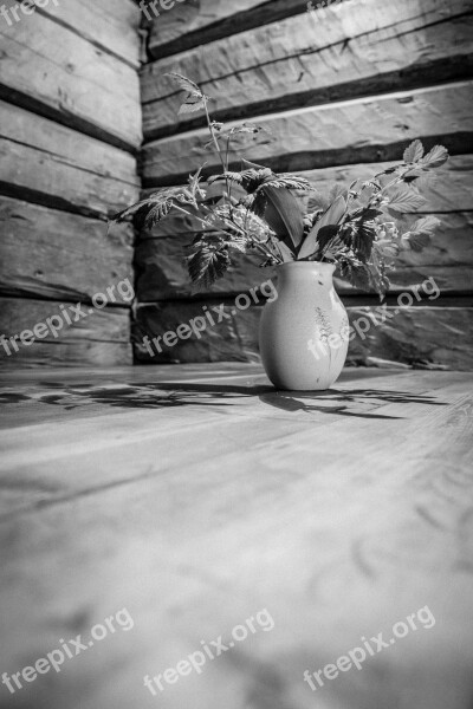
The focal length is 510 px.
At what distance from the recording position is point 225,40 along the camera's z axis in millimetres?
2223

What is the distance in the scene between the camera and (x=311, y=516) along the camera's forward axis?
0.93 feet

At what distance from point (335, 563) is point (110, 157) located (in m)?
2.33

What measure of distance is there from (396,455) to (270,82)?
6.94ft

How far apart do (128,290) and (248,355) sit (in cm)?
65

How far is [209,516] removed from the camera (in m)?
0.28

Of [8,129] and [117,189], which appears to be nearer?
[8,129]

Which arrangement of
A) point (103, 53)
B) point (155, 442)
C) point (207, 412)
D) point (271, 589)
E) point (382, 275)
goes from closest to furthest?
1. point (271, 589)
2. point (155, 442)
3. point (207, 412)
4. point (382, 275)
5. point (103, 53)

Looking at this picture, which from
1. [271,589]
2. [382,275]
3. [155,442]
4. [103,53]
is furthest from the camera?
[103,53]

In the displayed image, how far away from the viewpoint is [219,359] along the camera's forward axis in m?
2.22

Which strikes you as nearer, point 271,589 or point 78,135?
point 271,589

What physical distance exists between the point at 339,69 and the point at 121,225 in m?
1.11

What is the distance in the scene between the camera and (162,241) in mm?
2309

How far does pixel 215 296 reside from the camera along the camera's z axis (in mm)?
2223

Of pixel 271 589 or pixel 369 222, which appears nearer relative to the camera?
pixel 271 589

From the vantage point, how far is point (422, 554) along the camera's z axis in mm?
241

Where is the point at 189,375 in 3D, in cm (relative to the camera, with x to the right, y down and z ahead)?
(-12, 6, 137)

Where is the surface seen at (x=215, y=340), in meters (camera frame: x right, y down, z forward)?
(-0.09, -0.06, 2.22)

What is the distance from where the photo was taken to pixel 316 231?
35.5 inches

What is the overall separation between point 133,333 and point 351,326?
1000 millimetres

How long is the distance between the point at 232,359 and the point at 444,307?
86 centimetres

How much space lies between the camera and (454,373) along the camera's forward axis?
160 cm

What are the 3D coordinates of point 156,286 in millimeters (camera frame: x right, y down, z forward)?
(-364, -310, 2328)
